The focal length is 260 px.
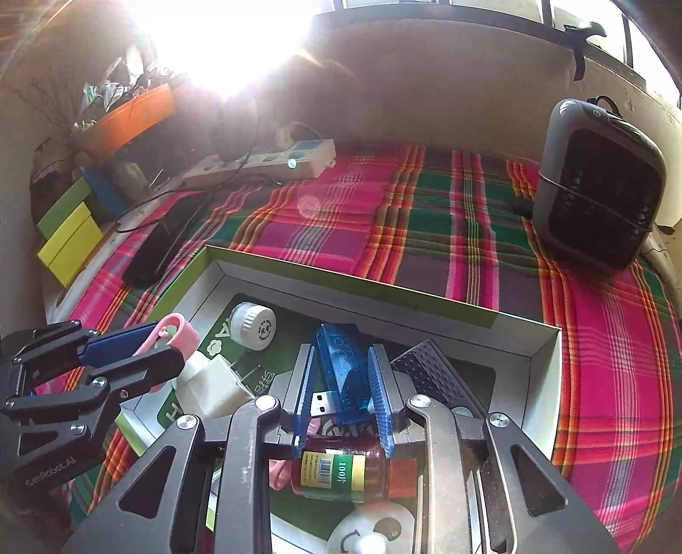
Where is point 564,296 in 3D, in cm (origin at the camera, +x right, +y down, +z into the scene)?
(16.6, 0.8, 14.1)

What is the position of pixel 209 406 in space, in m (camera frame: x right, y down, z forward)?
(-0.068, 0.063, 0.114)

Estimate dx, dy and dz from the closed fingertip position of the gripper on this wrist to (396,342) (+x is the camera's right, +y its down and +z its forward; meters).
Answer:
(0.032, -0.003, 0.019)

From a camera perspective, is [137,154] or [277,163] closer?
[277,163]

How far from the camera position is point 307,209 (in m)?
0.252

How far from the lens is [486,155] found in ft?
0.934

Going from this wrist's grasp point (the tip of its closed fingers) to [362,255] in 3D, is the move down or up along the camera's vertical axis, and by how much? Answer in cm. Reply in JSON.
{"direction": "up", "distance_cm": 6.0}

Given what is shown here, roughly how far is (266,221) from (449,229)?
17.1 cm

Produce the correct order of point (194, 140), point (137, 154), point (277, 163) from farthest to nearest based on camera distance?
point (194, 140), point (137, 154), point (277, 163)

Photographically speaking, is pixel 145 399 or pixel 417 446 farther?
pixel 145 399

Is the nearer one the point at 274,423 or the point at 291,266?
the point at 274,423

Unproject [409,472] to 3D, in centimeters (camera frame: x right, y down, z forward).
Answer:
(2.8, 7.4, 8.2)

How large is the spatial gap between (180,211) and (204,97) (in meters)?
0.274

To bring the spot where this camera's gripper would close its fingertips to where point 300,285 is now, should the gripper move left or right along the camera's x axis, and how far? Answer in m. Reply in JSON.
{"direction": "left", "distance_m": 0.025}

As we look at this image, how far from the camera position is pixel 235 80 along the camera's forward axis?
31.7 cm

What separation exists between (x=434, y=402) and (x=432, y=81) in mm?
356

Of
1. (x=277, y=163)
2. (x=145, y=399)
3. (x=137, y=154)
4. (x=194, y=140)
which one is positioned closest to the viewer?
(x=145, y=399)

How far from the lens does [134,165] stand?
362 millimetres

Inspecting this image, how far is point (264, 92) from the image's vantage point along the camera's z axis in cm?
32.8

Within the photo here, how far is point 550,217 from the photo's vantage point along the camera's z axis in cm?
15.2

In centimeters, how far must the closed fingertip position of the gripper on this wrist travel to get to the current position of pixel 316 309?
4.8

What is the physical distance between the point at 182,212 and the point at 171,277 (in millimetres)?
124

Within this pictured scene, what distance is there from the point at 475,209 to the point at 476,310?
0.492 feet

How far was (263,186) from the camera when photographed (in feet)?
1.001

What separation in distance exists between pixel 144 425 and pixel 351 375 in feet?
0.509

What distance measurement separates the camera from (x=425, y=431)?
0.066 metres

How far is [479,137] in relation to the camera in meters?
0.278
